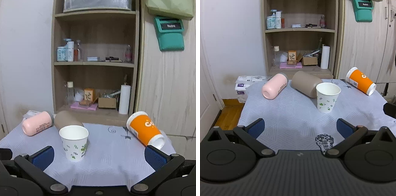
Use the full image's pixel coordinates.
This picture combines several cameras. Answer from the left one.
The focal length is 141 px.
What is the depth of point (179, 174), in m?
0.076
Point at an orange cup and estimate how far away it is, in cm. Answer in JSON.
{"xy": [146, 130], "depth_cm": 41.4}
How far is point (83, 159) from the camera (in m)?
0.366
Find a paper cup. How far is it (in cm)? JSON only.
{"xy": [75, 143], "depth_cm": 32.4}
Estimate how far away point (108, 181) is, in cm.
29.8
